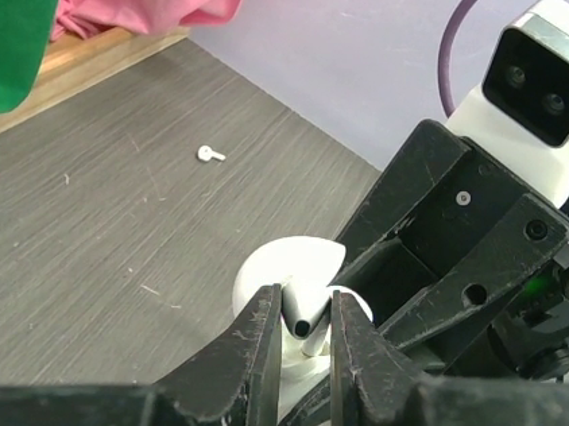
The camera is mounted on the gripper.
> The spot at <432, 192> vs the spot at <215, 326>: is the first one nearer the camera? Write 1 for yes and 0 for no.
1
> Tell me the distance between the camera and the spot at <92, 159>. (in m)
0.527 metres
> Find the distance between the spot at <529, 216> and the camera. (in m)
0.187 metres
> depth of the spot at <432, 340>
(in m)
0.206 metres
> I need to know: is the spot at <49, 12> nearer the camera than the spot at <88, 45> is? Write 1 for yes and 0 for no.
1
